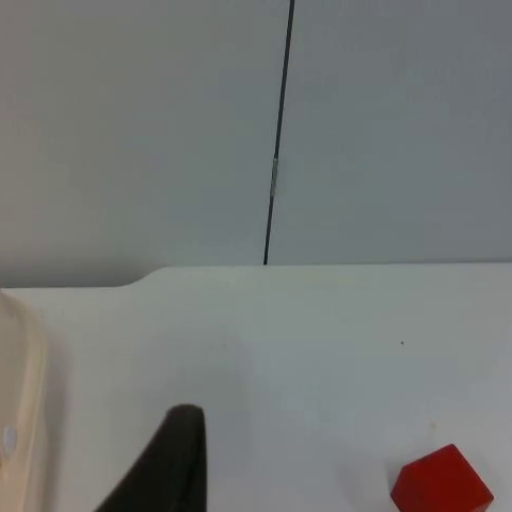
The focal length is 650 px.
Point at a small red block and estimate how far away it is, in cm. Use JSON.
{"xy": [441, 483], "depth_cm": 48.4}
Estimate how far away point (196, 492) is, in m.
0.093
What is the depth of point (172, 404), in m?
0.581
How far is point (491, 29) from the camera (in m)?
0.517
